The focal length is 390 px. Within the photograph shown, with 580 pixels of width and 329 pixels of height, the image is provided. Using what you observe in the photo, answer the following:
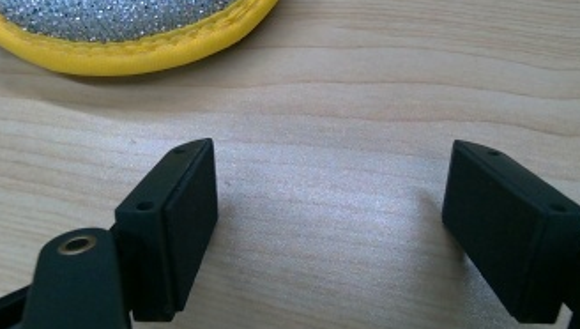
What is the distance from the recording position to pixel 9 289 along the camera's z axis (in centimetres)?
10.1

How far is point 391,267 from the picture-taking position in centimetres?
10.3

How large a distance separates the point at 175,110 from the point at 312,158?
47 mm

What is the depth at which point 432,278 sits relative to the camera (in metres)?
0.10

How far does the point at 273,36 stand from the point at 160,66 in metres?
0.04

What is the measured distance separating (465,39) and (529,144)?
0.04m

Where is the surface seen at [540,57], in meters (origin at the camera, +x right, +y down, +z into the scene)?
(0.089, -0.038, 0.133)

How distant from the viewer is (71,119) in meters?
0.12

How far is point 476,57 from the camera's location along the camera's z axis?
133 millimetres

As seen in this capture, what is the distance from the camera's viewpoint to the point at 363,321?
3.82 inches

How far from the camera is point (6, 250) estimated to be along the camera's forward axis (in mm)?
105

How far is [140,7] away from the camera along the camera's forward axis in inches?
4.27

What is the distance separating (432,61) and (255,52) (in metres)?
0.06

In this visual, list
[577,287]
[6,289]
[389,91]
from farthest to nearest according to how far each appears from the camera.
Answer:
1. [389,91]
2. [6,289]
3. [577,287]

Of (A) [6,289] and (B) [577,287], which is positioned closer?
(B) [577,287]

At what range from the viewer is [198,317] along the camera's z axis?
0.321 feet

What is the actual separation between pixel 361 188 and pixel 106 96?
0.09 meters

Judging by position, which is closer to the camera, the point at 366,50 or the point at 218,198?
the point at 218,198

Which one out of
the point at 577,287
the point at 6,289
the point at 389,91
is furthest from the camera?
the point at 389,91

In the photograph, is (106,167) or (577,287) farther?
(106,167)

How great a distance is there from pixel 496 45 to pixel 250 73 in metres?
0.09

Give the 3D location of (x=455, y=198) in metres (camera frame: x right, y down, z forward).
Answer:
(0.038, 0.008, 0.088)

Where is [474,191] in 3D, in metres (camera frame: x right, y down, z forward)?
(0.039, 0.006, 0.080)
